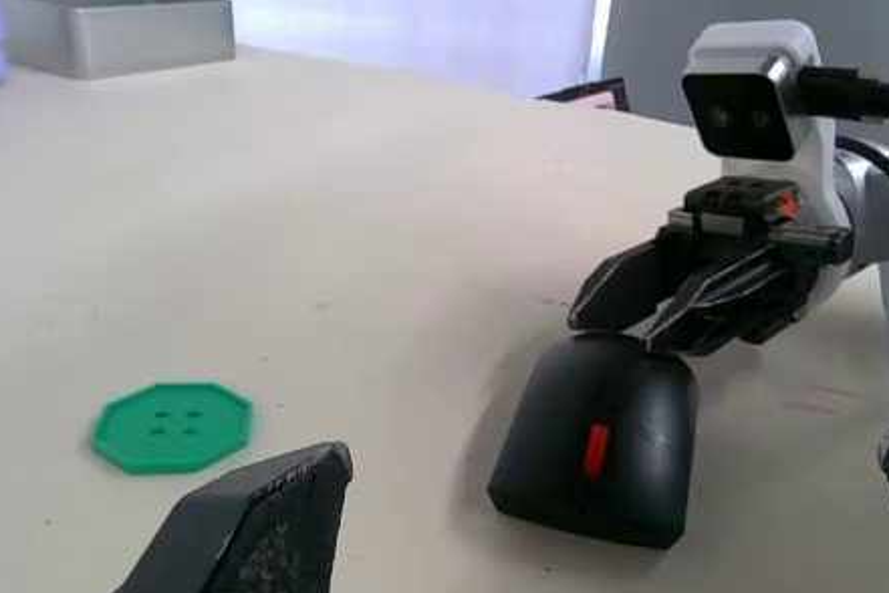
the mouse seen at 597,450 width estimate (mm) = 60
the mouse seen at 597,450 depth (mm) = 242
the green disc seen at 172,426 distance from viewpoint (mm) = 256
